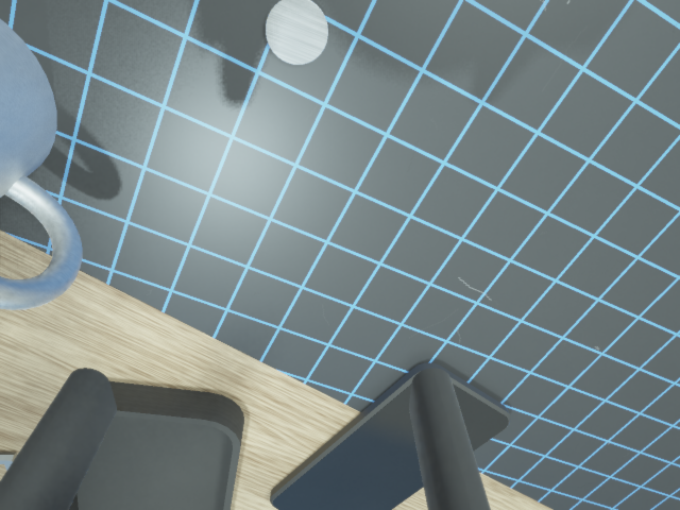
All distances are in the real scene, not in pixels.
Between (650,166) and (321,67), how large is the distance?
150 mm

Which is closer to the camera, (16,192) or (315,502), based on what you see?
(16,192)

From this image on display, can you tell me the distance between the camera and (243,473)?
31.8cm

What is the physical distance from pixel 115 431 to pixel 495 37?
28.2 centimetres

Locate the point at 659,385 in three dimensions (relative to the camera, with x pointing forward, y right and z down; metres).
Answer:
(0.292, 0.188, 0.076)

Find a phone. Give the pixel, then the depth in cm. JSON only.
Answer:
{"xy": [380, 453], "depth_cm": 30.1}

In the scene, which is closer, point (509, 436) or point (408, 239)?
point (408, 239)

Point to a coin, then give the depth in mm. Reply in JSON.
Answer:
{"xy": [296, 31], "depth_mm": 181}

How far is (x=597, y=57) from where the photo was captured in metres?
0.19

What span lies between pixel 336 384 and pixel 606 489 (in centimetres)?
21.8

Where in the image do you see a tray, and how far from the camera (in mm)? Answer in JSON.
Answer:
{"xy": [165, 452], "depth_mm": 299}

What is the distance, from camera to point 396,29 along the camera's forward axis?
0.18 metres

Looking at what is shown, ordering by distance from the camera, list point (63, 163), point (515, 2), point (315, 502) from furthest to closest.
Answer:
point (315, 502) > point (63, 163) > point (515, 2)

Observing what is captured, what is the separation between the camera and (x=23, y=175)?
0.19 meters

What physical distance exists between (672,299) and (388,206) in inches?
6.34

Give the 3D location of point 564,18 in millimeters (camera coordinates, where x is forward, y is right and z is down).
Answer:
(185, 84, -88)

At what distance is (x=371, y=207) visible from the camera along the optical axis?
22.3 centimetres

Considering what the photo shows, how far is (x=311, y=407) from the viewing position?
0.29m

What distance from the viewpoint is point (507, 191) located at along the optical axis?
22.1cm

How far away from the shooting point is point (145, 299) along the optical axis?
9.59 inches
